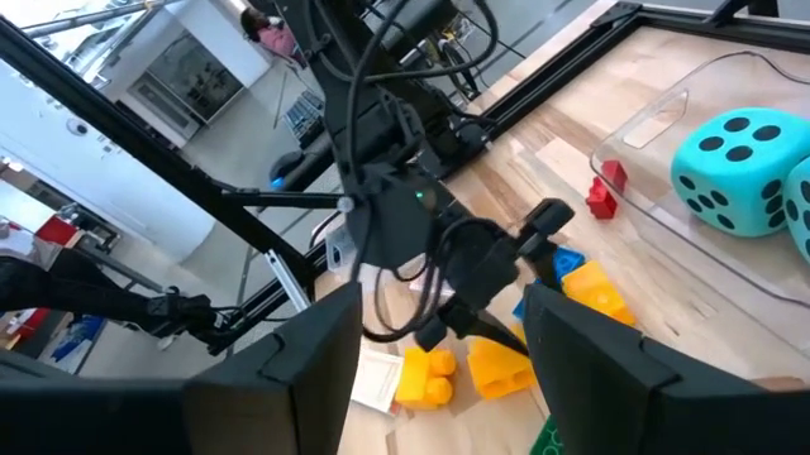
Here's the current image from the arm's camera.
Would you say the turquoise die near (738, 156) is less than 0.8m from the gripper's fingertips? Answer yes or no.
yes

